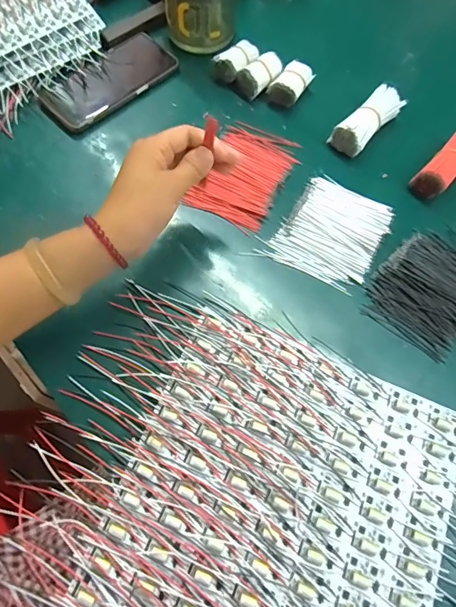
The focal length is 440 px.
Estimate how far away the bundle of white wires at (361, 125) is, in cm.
49.8
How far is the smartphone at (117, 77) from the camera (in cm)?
53.3
